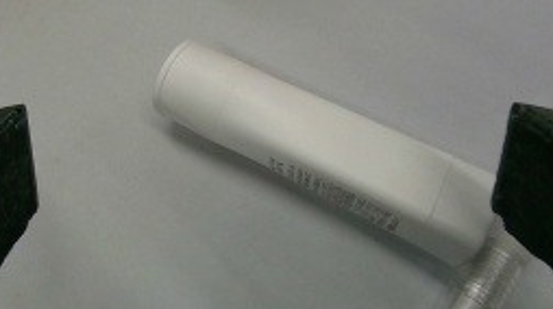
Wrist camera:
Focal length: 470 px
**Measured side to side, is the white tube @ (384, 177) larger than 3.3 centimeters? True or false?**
false

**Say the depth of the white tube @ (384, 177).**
10.9 centimeters

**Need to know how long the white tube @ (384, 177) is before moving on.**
8.6 centimeters

